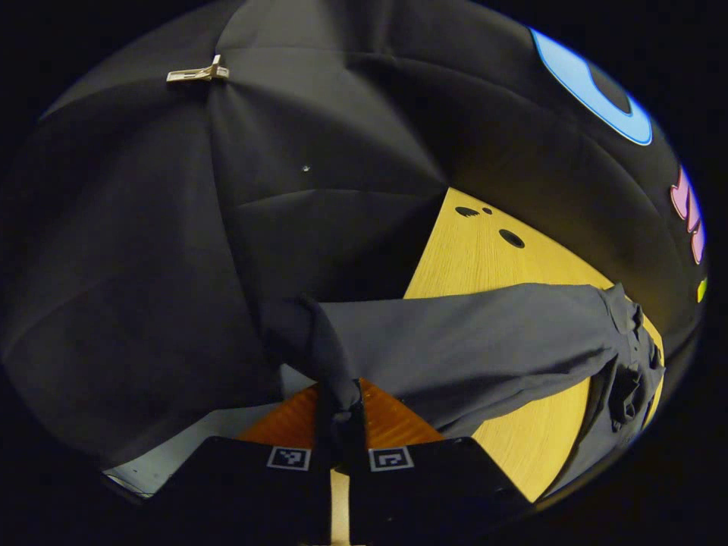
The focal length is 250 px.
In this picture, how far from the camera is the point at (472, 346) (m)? 0.183 m
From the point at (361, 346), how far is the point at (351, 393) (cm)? 5.8 cm
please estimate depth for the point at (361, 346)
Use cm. 17.1 cm
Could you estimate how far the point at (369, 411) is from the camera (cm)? 10.0 cm
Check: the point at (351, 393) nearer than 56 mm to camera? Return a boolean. false
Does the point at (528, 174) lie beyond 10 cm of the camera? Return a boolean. true
